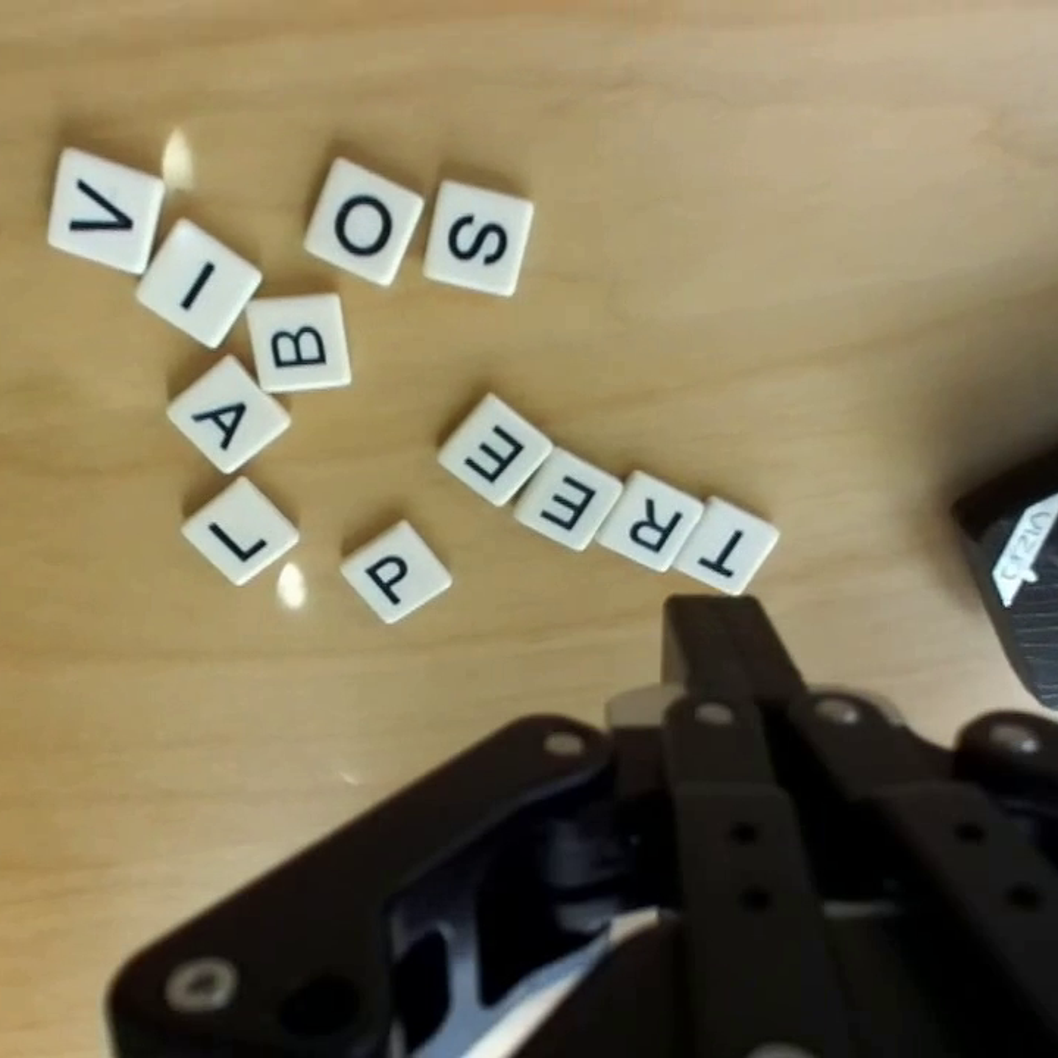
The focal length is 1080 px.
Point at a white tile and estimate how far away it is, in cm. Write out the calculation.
Pixel: (103, 207)
Opposite edges: (54, 195), (154, 228)
Size in pixels = sqrt((154 - 54)^2 + (228 - 195)^2) = 105 px
Real size ≈ 1.9 cm
Depth = focal length * real size / size in pixels = 1080 * 1.9 / 105 = 19.5 cm
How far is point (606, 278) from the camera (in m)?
0.221
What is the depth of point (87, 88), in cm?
19.9
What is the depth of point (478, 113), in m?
0.206
